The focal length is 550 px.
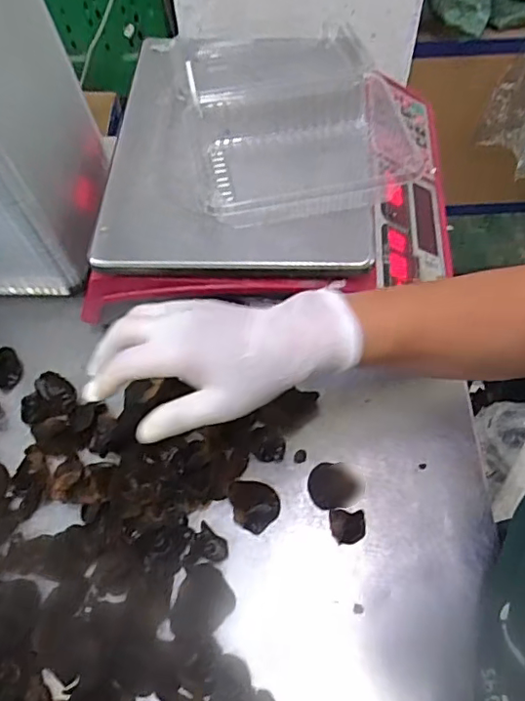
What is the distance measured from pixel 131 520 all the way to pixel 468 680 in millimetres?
261

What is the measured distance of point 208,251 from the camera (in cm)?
43.3

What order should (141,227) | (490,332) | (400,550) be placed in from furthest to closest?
(141,227) → (400,550) → (490,332)

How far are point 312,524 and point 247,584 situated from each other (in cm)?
6.6

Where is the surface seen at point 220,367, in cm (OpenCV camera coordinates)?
(-2.4, 1.1, 32.5)

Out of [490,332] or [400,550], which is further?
[400,550]

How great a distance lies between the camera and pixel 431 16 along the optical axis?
3.903 feet

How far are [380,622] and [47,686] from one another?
230mm

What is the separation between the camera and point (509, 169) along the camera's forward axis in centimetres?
165.5

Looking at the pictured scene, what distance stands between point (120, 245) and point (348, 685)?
14.21 inches

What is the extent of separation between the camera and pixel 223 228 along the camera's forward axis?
0.440 m

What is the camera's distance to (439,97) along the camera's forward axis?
4.584 feet

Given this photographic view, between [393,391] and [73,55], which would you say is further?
[73,55]

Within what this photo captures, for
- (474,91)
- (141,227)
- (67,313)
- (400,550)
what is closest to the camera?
(400,550)

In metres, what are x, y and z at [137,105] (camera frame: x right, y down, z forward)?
(-0.115, -0.223, 0.526)

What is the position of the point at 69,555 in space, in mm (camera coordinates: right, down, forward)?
(-142, 152, 402)

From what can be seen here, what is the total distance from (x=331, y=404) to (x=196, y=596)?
188 mm

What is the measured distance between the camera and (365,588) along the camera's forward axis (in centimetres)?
38.7

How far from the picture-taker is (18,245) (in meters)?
0.474

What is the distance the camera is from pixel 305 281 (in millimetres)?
438

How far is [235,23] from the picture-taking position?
1.135 m

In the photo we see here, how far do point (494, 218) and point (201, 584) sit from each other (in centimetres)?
163.8

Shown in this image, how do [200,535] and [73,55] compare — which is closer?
[200,535]
